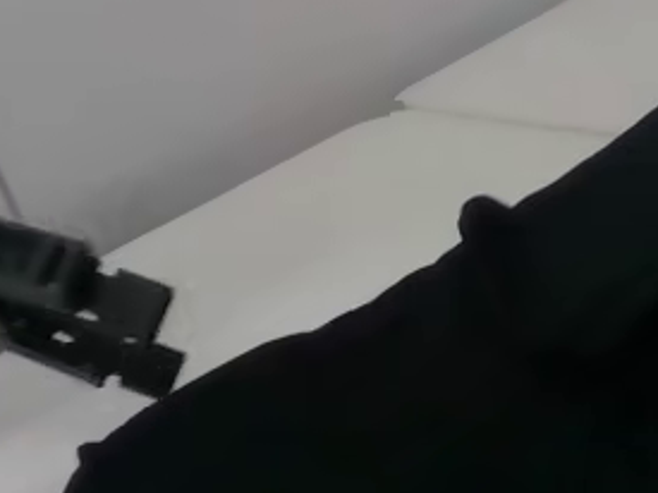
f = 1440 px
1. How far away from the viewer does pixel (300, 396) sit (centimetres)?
Its depth is about 51.7 centimetres.
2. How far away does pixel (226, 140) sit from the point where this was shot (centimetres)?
85.8 centimetres from the camera.
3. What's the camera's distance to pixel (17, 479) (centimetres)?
Pixel (17, 479) sits about 55.7 centimetres away.
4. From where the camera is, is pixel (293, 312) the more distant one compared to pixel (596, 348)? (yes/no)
yes
